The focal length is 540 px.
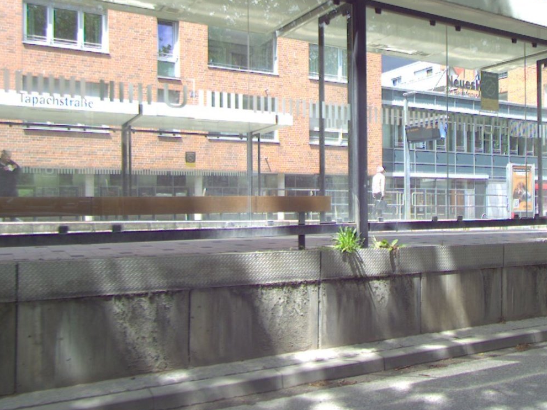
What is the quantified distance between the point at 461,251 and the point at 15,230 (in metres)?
4.20

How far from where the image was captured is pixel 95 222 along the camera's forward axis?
4089 mm

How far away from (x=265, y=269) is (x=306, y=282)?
415 millimetres

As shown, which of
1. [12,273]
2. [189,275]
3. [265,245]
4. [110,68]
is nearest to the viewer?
[12,273]

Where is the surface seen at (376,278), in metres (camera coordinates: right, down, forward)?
(0.99, 0.68, 5.17)

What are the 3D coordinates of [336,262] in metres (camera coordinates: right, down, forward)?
(0.58, 0.50, 4.92)

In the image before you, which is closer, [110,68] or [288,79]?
[110,68]

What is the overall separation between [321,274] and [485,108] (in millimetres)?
2808

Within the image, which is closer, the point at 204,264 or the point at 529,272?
the point at 204,264

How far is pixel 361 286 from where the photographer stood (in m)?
5.07

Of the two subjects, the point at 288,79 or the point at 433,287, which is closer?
the point at 433,287

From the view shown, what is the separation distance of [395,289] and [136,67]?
56.3ft

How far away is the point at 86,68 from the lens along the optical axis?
1951 centimetres

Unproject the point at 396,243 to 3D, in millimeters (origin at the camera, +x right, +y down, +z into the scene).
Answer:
(1204, 363, 5240)

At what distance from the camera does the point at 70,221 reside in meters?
4.04

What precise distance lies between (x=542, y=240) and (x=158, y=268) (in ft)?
14.9

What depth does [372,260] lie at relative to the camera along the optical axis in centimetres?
511

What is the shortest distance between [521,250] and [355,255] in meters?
2.33

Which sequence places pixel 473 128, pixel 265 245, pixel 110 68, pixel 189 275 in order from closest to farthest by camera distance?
pixel 189 275
pixel 265 245
pixel 473 128
pixel 110 68

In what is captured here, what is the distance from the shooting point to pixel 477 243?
5768 mm

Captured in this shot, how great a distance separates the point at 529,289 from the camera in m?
6.18

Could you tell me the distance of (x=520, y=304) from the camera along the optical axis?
616 centimetres

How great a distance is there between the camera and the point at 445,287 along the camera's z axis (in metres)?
5.58
